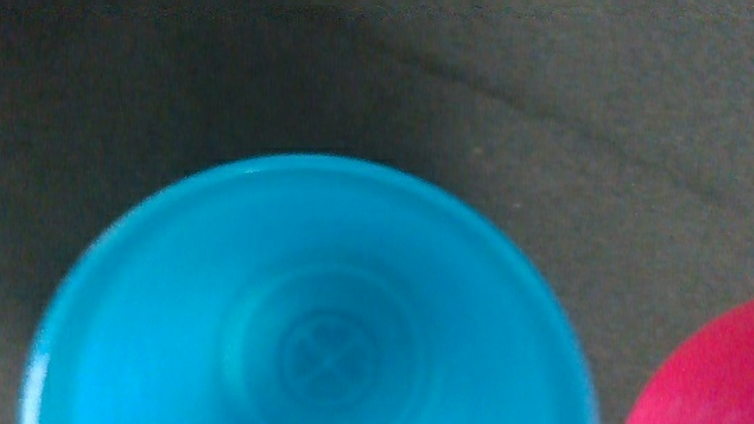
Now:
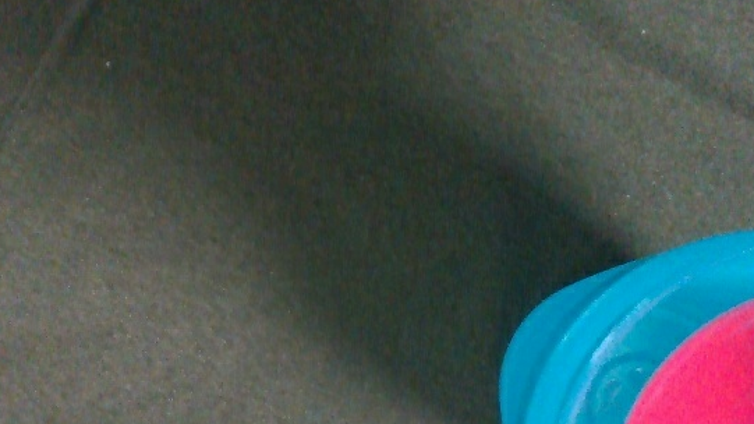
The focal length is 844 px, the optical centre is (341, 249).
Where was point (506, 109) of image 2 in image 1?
[196, 87]
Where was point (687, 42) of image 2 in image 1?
[362, 0]
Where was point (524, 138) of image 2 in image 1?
[217, 114]
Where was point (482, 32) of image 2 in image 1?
[161, 14]
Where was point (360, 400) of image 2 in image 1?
hidden
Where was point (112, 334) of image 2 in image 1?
out of view
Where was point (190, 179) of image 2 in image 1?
out of view
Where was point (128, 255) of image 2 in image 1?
out of view
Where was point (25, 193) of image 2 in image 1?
out of view
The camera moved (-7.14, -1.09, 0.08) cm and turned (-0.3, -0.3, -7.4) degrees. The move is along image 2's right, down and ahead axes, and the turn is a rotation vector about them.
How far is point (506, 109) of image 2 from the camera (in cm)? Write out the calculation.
In image 1: (196, 87)
Lens distortion: small
Without the rotation = (196, 87) rotated by (0.3, 0.3, 7.4) degrees = (223, 66)
Disparity in x = 223 - 506 = -283 px
Pixels from centre = 223 - 341 = -118 px
Depth = (focal length × move right - pixels from centre × move ahead) / disparity = (844 × (-7.14) - (-118) × 0.08) / (-283) = (-6026.16 - (-9.44)) / (-283) = -6016.72 / (-283) = 21.3 cm
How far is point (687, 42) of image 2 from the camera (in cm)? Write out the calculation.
In image 1: (362, 0)
Lens distortion: small
Without the rotation = (362, 0) rotated by (0.3, 0.3, 7.4) degrees = (399, 0)
Disparity in x = 399 - 687 = -288 px
Pixels from centre = 399 - 341 = 58 px
Depth = (focal length × move right - pixels from centre × move ahead) / disparity = (844 × (-7.14) - 58 × 0.08) / (-288) = (-6026.16 - 4.64) / (-288) = -6030.8 / (-288) = 20.9 cm
